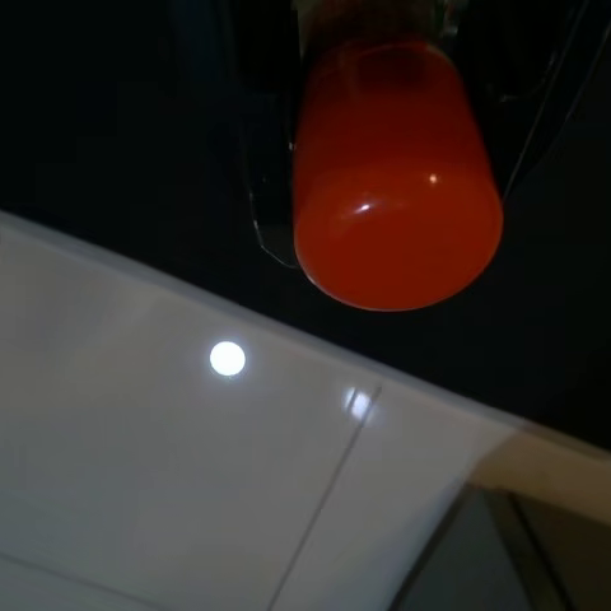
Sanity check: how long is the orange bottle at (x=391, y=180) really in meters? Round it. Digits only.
0.04
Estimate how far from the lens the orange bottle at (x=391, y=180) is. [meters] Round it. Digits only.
0.06
